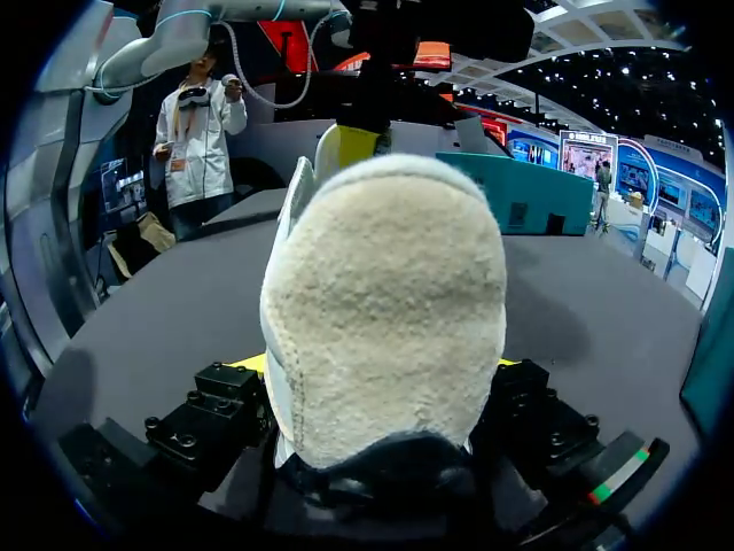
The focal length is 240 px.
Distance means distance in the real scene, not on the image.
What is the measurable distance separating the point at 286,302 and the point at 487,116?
5351 millimetres

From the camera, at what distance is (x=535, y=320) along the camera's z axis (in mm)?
179

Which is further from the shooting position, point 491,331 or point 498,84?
point 498,84

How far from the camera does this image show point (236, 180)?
7.277 ft

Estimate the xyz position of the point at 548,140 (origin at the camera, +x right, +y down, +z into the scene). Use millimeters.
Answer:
(3966, -2782, 3873)

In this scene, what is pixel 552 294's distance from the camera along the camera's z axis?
0.21m

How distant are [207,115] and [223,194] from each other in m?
0.46

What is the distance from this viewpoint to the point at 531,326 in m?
0.17

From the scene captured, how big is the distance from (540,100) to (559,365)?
6.21m

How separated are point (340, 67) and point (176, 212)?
7.416 ft

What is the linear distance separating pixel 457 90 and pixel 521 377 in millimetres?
5234

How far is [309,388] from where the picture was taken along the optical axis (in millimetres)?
52

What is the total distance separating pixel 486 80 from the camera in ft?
11.29

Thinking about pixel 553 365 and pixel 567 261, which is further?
pixel 567 261

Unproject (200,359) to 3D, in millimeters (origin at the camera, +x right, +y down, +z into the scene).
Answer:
(-127, 70, 136)

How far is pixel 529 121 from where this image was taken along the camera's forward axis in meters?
3.77

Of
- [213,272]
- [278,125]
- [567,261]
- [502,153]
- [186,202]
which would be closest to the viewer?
[213,272]

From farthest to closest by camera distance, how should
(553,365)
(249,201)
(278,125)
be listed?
(278,125) > (249,201) > (553,365)

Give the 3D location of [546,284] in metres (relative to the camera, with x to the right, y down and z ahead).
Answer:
(0.208, 0.024, 0.236)

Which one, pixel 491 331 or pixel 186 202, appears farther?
pixel 186 202

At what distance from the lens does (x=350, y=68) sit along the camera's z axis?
203.1 cm

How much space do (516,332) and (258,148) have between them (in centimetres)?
269.5

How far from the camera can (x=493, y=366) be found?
0.182 ft
